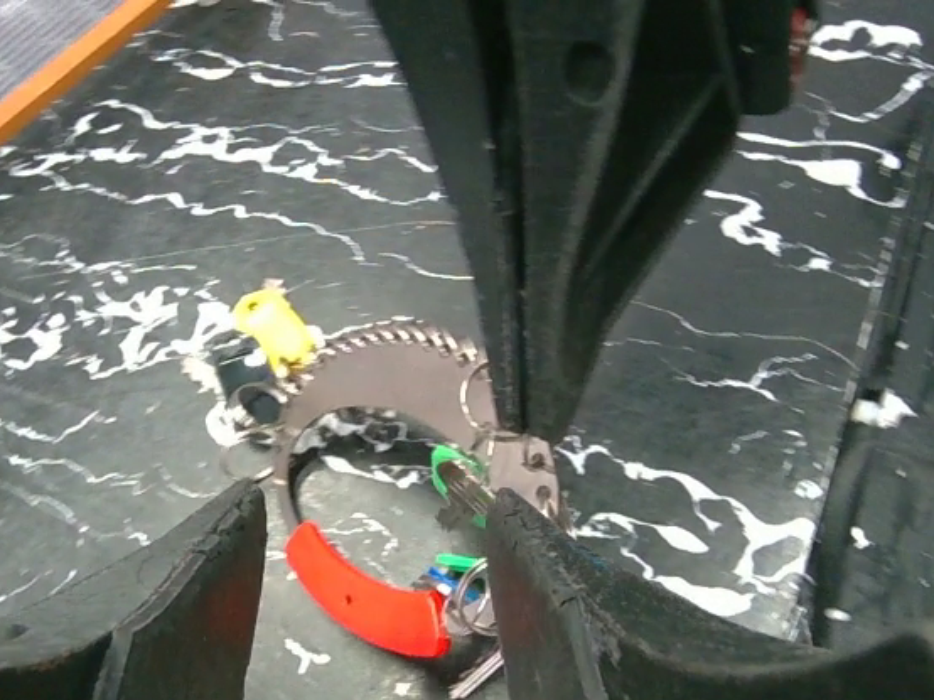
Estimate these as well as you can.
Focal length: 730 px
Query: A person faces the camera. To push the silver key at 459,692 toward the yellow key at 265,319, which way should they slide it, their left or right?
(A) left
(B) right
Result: B
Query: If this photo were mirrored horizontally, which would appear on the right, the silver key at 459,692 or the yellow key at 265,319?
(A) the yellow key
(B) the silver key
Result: A
